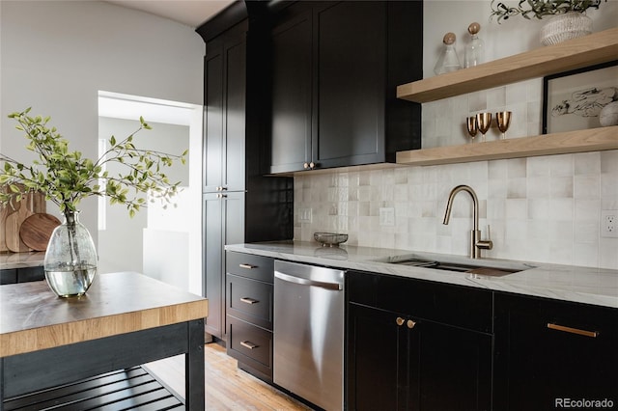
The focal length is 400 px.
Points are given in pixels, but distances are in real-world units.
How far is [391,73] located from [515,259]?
1215mm

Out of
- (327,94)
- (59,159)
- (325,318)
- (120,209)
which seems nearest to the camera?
(59,159)

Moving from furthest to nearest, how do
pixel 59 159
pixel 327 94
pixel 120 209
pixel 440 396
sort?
pixel 120 209
pixel 327 94
pixel 440 396
pixel 59 159

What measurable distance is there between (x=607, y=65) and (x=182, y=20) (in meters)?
3.22

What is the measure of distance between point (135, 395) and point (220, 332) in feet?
6.37

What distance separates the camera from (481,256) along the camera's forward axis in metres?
2.18

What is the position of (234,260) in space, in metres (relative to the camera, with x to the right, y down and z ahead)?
(-0.55, 0.40, 2.97)

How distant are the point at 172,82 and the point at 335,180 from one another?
179 cm

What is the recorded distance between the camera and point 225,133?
3.42 meters

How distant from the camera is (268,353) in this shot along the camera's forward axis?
264 centimetres

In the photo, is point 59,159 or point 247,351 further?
point 247,351

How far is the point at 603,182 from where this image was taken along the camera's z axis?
5.89ft

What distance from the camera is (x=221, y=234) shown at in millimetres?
3414

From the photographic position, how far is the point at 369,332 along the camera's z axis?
2.00 metres

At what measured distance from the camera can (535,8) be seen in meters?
1.89

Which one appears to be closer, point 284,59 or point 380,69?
point 380,69

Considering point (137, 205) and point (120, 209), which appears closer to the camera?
point (137, 205)

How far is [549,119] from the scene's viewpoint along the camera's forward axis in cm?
194

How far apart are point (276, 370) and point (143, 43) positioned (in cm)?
288

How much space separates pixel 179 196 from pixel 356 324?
11.7ft

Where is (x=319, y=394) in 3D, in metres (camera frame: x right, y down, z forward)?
(0.06, 1.05, 2.26)

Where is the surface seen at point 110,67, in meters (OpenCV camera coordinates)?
(-1.63, -1.14, 3.31)

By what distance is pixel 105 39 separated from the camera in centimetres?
329
